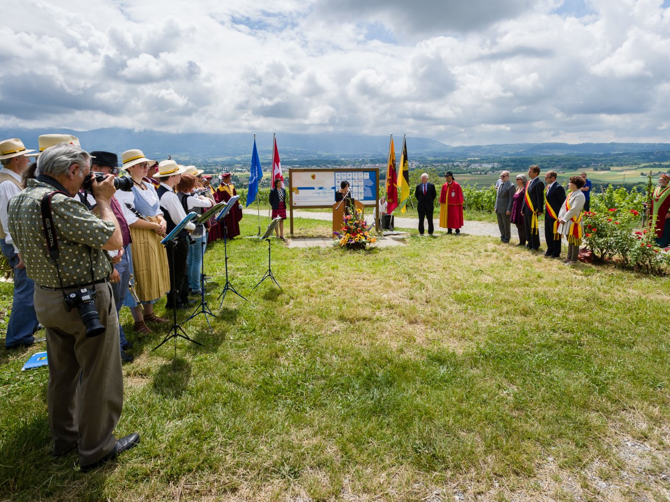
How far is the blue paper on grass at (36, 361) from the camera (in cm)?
419.3
